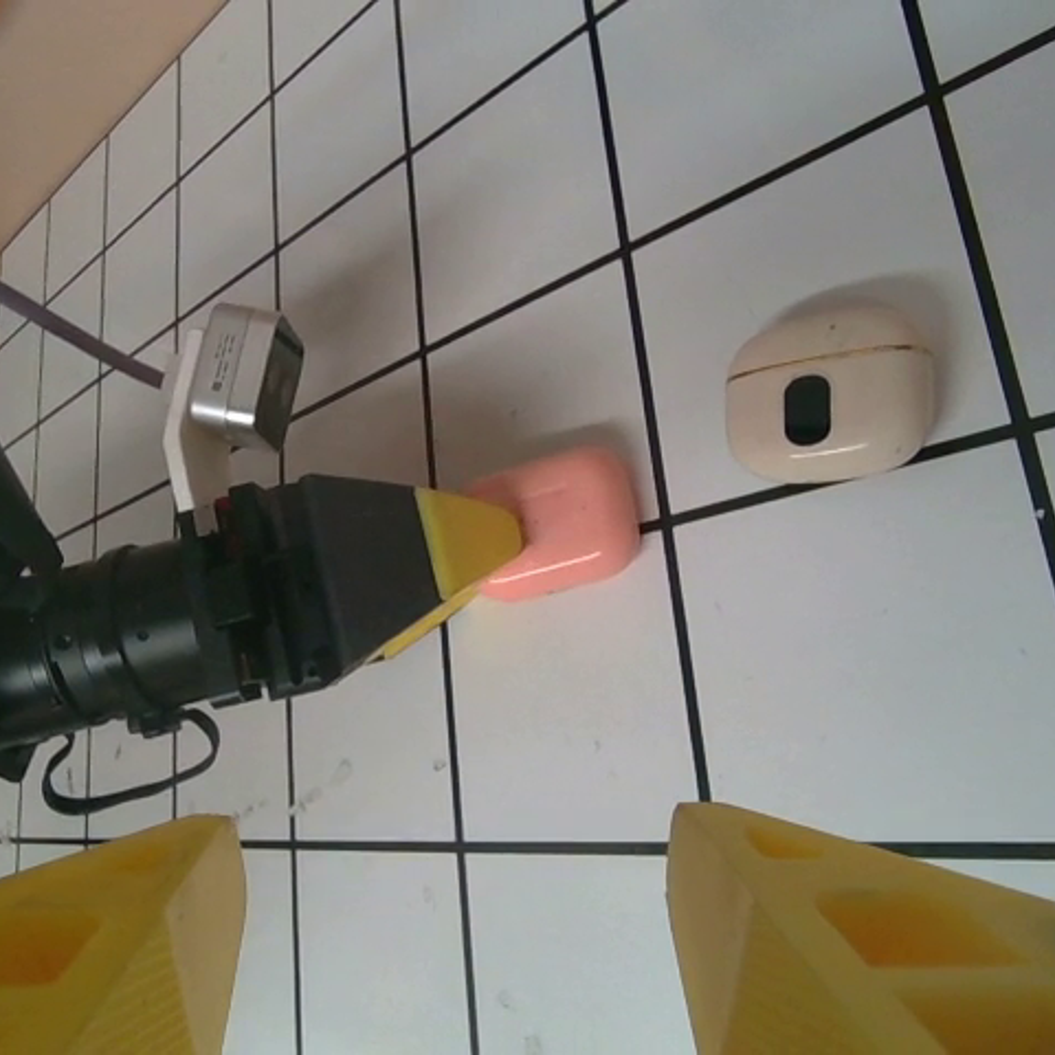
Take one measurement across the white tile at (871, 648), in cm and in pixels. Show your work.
Actual span ≈ 9.4 cm
Opposite edges: (831, 489), (920, 838)
Apparent span = √((920 − 831)² + (838 − 489)²) = 360 px
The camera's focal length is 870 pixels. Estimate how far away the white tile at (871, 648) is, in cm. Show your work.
Distance = focal length × actual span ÷ apparent span = 870 × 9.4 ÷ 360 = 22.7 cm
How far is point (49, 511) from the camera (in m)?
0.622
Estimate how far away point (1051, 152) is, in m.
0.219
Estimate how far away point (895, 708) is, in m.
0.226
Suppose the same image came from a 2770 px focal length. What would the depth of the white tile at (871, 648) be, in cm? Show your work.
Distance = focal length × actual span ÷ apparent span = 2770 × 9.4 ÷ 360 = 72.3 cm
